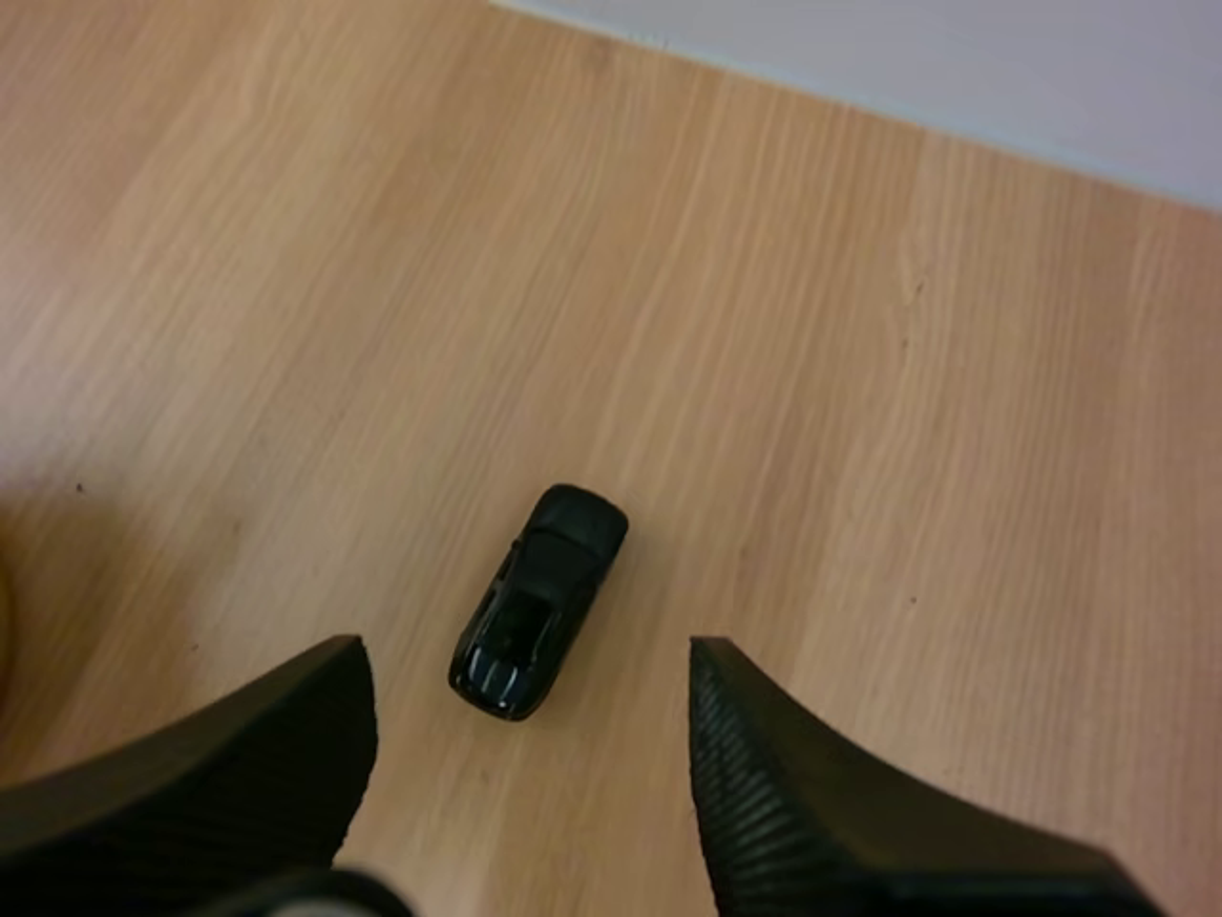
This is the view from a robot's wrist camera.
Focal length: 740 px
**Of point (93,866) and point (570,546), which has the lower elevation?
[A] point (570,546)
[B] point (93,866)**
[A]

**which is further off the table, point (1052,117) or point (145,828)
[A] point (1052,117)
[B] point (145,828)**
[B]

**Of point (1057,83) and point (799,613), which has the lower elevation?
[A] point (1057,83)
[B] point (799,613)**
[B]

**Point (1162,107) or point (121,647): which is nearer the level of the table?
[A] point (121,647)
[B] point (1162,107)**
[A]

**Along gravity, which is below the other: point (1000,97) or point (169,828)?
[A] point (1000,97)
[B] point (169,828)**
[A]

